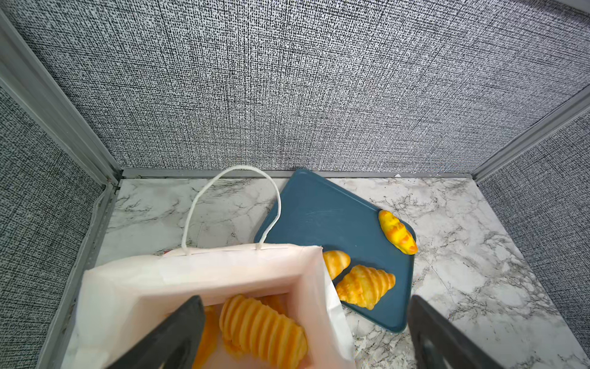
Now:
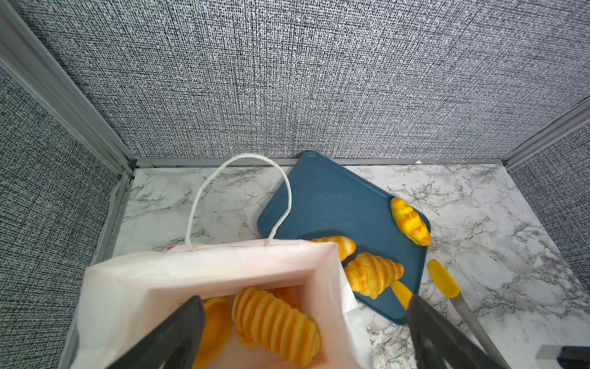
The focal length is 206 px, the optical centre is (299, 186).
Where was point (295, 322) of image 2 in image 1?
[283, 327]
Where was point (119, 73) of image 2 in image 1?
[112, 86]
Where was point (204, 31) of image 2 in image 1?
[199, 51]
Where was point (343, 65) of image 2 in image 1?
[327, 86]
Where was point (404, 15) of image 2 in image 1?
[380, 46]
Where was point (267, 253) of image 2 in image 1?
[257, 258]
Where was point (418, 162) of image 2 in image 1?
[398, 176]
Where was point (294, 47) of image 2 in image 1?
[283, 69]
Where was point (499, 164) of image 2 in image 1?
[469, 178]
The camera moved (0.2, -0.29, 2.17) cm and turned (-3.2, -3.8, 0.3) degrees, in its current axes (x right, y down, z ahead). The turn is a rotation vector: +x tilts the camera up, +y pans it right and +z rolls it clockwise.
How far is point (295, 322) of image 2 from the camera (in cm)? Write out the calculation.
Same point in image 1: (283, 327)
Lens distortion: small, but non-square pixels can throw off triangulation
Depth by eye ≈ 29.0 cm
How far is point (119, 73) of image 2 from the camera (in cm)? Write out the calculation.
Same point in image 1: (112, 86)
Lens distortion: small, but non-square pixels can throw off triangulation
Depth by eye ≈ 35.5 cm
